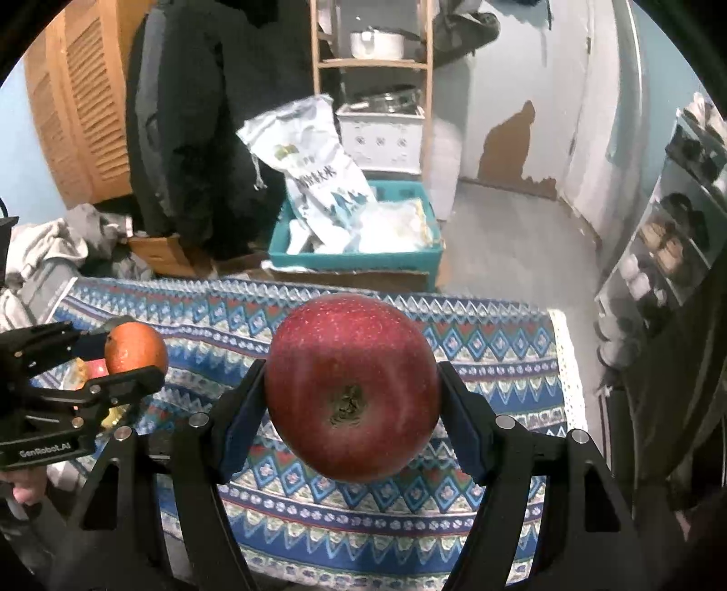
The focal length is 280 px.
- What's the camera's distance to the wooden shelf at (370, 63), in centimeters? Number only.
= 52.1
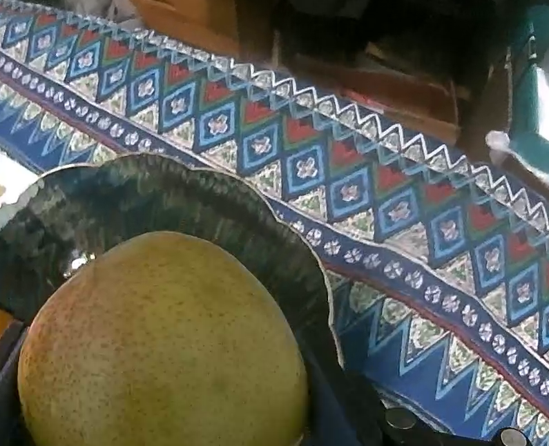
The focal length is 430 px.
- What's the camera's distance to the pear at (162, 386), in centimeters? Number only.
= 7.2
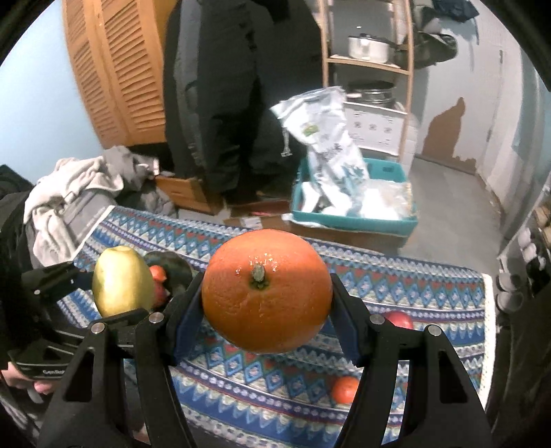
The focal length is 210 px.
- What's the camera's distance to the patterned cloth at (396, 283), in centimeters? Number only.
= 34.8
